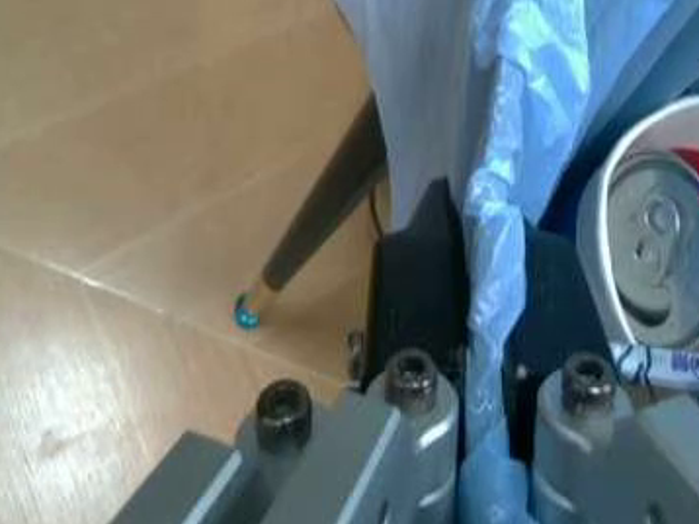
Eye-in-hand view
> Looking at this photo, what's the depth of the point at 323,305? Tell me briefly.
Somewhere near 798 millimeters.
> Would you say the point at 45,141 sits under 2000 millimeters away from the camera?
yes
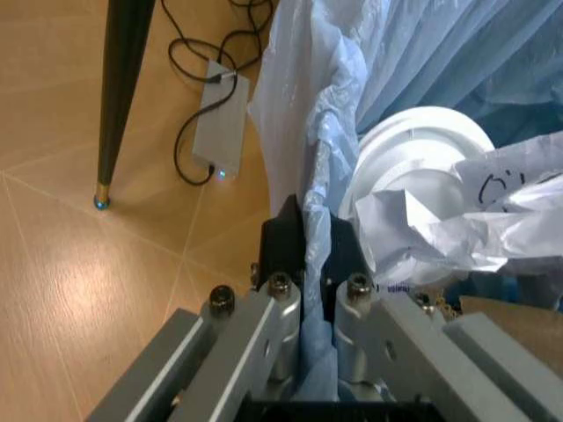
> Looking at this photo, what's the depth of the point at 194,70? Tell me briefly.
Somewhere near 843 millimeters.
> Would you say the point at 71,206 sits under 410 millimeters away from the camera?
no
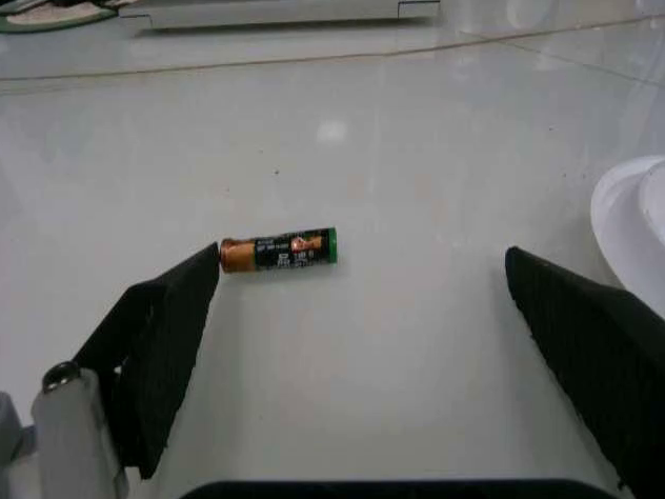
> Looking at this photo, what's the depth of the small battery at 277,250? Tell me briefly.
Somewhere near 124 millimeters.
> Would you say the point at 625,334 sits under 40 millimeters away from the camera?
no
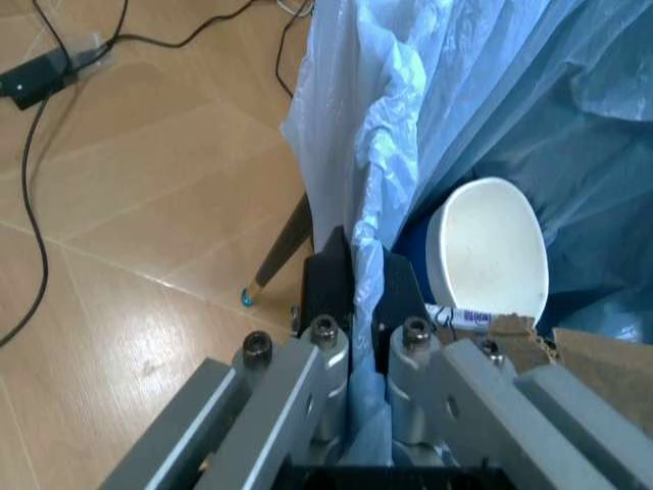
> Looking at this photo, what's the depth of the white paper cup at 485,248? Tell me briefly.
Somewhere near 224 millimeters.
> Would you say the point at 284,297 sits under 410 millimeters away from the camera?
no
